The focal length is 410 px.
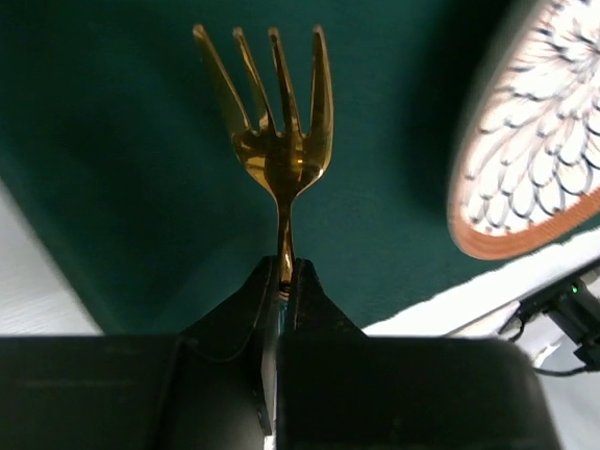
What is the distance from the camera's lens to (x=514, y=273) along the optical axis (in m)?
0.408

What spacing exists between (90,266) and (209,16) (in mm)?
91

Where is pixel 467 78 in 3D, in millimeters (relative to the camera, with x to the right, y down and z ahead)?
(67, -58, 161)

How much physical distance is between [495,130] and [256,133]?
0.405 ft

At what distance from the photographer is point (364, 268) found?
0.229m

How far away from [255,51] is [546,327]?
785 millimetres

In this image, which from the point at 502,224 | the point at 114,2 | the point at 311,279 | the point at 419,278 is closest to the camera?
the point at 114,2

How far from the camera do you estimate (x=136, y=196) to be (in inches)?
5.00

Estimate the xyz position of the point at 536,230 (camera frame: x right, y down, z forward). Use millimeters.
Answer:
(139, 3, 236)

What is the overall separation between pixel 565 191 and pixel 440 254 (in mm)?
82

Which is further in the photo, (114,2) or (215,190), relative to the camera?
(215,190)

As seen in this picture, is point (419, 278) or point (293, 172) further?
point (419, 278)

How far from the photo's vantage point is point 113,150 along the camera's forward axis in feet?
0.370

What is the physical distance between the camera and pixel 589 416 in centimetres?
106.7

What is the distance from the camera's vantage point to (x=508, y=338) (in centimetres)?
60.6

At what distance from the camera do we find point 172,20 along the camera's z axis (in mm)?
96

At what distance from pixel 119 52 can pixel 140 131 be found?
0.073 ft

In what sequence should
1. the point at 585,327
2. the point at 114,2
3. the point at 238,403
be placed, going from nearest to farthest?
the point at 238,403 < the point at 114,2 < the point at 585,327

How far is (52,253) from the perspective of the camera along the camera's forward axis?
0.130m

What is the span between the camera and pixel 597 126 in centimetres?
22.8

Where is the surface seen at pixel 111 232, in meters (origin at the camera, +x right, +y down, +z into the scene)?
(-0.061, 0.003, 0.132)

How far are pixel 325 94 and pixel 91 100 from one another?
6.1cm

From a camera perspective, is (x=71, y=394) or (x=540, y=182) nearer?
(x=71, y=394)
